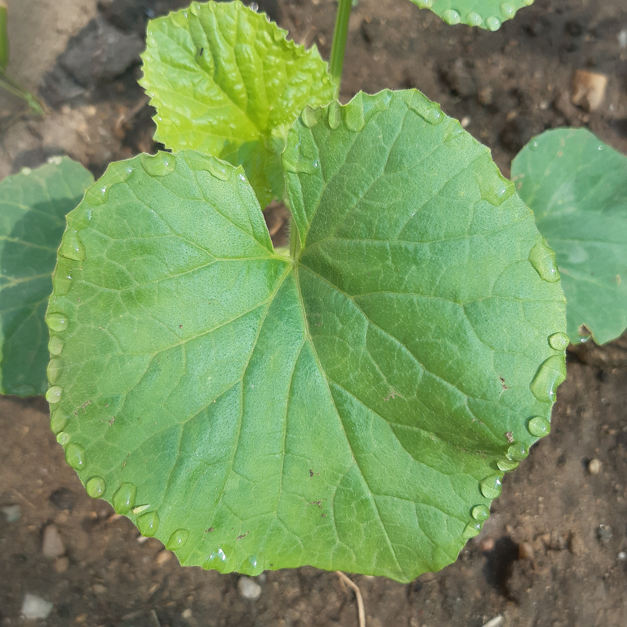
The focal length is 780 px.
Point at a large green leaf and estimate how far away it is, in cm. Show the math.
Position in the image: (310, 346)
Edges: (55, 414), (558, 283)
Size in pixels = √((558 - 55)² + (414 - 283)²) = 520 px
True size ≈ 8.7 cm
Depth = focal length · true size / size in pixels = 780 · 8.7 / 520 = 13.0 cm
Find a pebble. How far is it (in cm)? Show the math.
Position in the image: (588, 89)
Edges: (587, 110), (589, 72)
Size in pixels = √((589 - 587)² + (110 - 72)²) = 38 px
True size ≈ 1.0 cm
Depth = focal length · true size / size in pixels = 780 · 1.0 / 38 = 20.5 cm
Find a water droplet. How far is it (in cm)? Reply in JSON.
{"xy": [549, 378], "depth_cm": 12.3}
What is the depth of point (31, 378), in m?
0.166
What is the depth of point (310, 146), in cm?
13.2
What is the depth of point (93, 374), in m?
0.127
